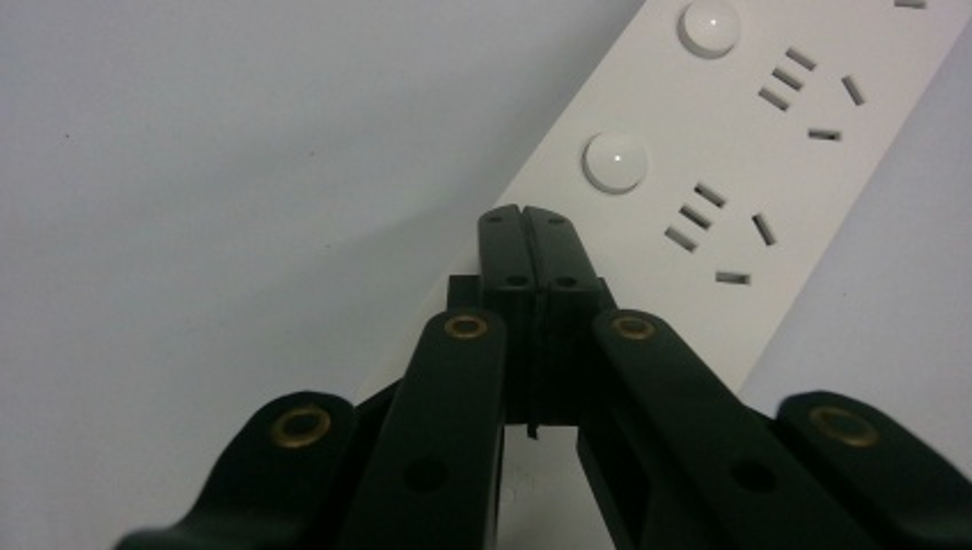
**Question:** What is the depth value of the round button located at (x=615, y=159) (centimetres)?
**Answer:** 12 centimetres

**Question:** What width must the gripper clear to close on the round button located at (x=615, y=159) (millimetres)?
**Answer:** 15 millimetres

